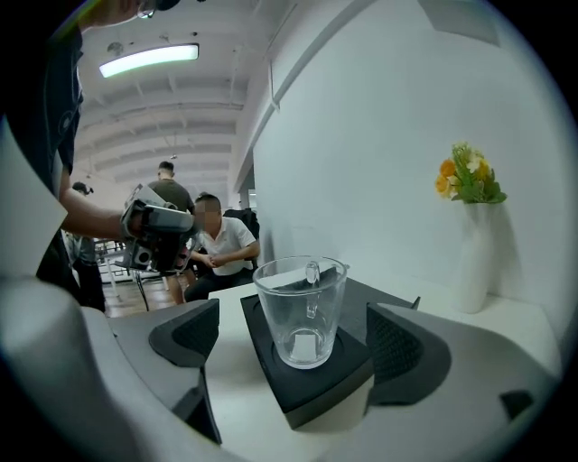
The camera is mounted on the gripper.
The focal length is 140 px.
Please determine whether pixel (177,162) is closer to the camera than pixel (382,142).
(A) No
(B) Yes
(A) No
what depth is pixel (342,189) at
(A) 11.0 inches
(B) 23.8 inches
(B) 23.8 inches
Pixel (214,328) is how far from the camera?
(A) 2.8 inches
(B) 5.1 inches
(A) 2.8 inches
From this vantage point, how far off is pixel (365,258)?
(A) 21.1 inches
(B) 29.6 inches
(A) 21.1 inches
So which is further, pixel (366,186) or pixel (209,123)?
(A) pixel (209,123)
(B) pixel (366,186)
(A) pixel (209,123)
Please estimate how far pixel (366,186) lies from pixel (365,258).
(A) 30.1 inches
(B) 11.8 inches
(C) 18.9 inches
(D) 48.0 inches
(B) 11.8 inches
